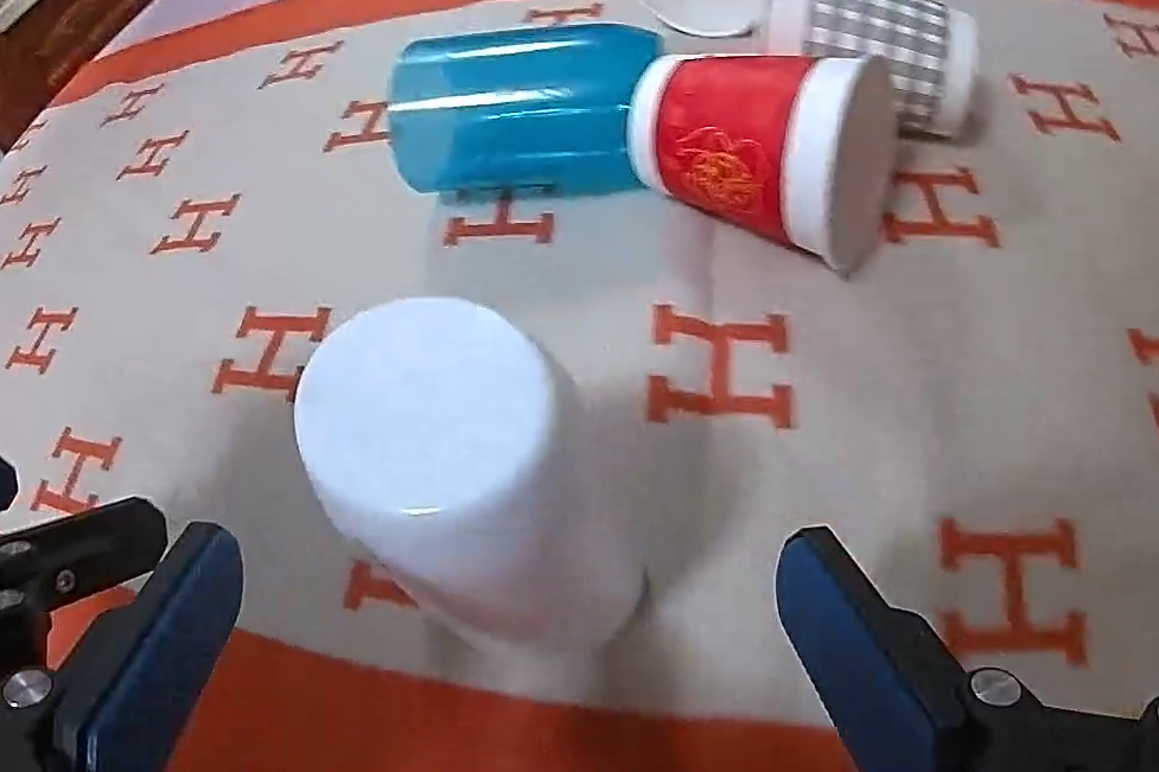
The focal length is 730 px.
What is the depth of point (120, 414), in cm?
28.9
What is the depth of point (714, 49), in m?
0.333
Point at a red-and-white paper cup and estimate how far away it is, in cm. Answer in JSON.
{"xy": [763, 161], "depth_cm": 20.7}
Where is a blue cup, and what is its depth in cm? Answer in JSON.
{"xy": [523, 117], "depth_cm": 26.0}
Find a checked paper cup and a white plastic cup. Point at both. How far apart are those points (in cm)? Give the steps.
Checked paper cup: pixel (873, 36), depth ≈ 22.8 cm
White plastic cup: pixel (464, 470), depth ≈ 12.2 cm
Offset across the image ≈ 19.7 cm
Depth offset = 22.8 - 12.2 = 10.6 cm
Straight-line distance = √(offset across the image² + depth offset²) = √(19.7² + 10.6²) = 22.4 cm
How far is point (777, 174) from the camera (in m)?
0.205
